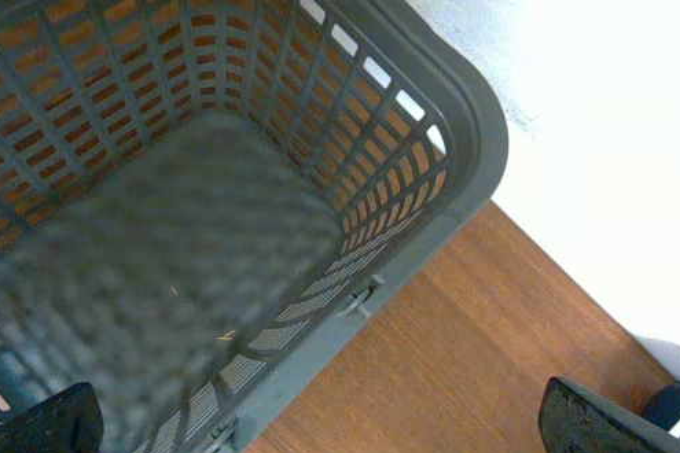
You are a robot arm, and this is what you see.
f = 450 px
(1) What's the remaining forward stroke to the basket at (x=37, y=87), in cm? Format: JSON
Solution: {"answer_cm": 27.0}
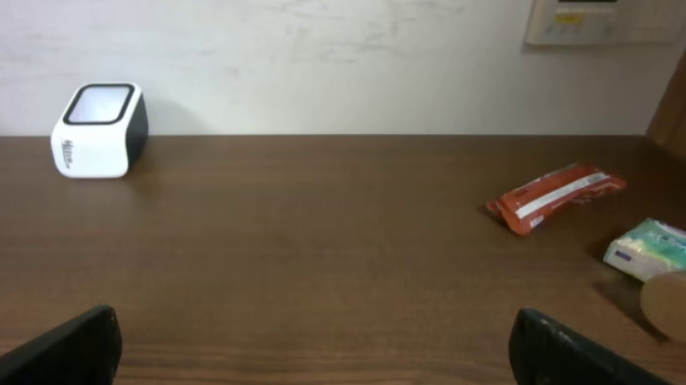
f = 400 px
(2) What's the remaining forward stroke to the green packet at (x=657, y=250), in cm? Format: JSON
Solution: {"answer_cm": 21.4}
